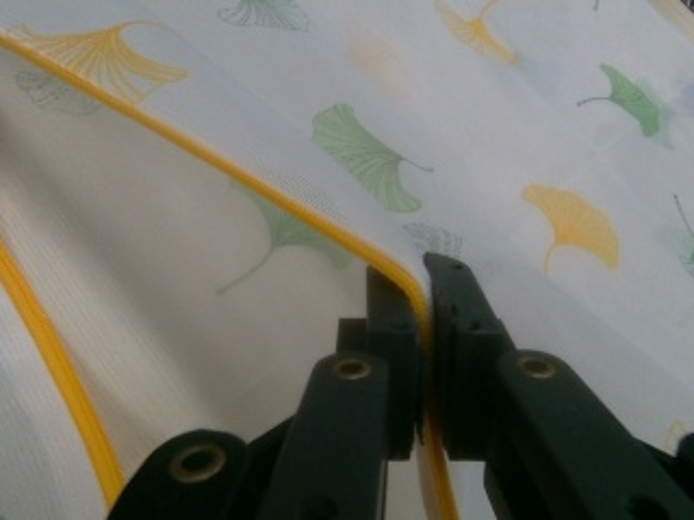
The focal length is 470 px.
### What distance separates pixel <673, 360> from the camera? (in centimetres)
about 20.9 centimetres

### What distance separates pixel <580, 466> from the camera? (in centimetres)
about 4.8 centimetres

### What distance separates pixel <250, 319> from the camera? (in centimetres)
about 16.8 centimetres

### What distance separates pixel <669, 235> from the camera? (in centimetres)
about 24.1 centimetres

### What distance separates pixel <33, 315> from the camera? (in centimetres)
about 15.2 centimetres

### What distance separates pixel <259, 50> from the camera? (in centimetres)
about 21.9 centimetres

